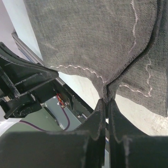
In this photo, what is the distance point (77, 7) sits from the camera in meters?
0.197

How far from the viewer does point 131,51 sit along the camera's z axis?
0.509 ft

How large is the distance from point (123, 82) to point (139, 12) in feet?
0.297

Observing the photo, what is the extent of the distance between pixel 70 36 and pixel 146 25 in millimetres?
147

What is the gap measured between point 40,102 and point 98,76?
0.970ft

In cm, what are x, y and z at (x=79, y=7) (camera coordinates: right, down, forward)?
(-0.5, -9.7, 19.2)

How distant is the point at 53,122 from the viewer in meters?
0.998

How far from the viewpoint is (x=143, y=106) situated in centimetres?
19.5

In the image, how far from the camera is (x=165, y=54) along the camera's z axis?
12.5 centimetres

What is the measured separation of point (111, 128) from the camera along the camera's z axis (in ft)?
0.257

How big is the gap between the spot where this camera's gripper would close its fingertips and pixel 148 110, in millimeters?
79

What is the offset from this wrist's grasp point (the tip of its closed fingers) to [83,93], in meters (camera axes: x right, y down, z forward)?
(-0.024, 0.005, 0.209)

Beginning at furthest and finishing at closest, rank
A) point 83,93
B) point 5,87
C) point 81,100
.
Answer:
point 81,100 → point 83,93 → point 5,87

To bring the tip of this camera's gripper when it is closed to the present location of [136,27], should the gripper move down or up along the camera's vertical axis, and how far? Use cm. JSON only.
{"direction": "up", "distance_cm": 7.0}

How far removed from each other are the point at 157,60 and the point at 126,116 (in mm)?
138

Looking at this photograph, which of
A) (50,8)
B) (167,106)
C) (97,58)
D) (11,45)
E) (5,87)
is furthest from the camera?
(11,45)

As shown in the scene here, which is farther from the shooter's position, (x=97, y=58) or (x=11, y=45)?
(x=11, y=45)

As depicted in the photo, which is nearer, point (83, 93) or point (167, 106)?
point (167, 106)

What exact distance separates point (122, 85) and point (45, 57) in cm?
25.0

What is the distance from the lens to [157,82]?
149 mm

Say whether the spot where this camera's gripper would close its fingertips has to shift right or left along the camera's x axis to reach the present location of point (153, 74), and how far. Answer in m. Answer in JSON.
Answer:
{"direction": "right", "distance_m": 0.048}

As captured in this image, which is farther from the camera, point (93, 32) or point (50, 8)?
point (50, 8)

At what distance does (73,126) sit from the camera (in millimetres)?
634

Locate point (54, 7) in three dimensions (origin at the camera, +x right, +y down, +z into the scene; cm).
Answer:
(-4.5, -12.0, 24.7)

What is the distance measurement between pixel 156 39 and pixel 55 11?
18.3cm

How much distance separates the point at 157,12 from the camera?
0.112m

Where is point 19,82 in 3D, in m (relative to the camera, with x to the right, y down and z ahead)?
(-0.118, -0.004, 0.304)
